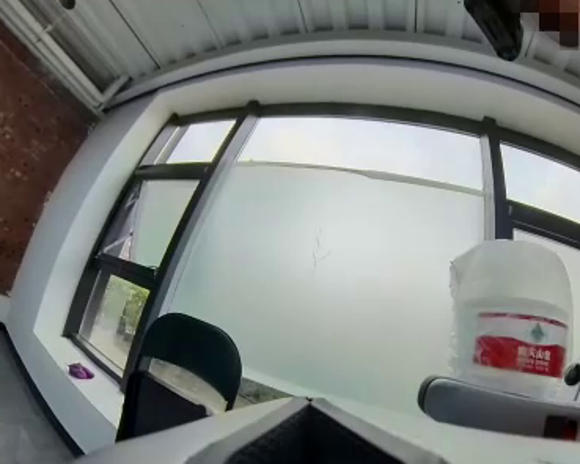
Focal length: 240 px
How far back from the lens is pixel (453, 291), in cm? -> 43.0 centimeters
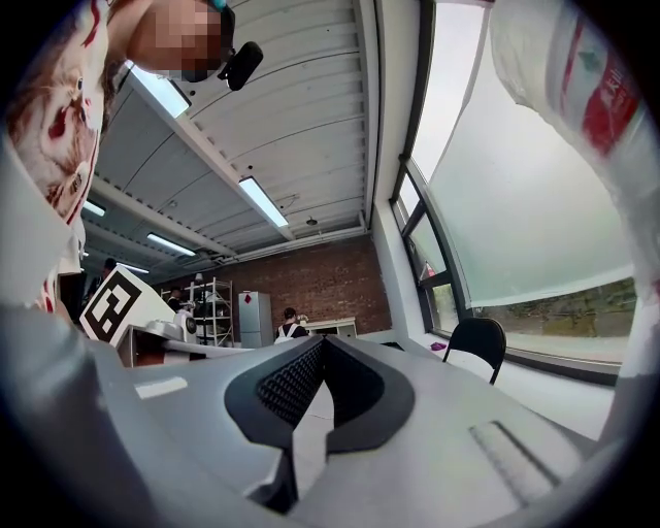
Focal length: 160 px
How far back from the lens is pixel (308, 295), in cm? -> 338.0 centimeters
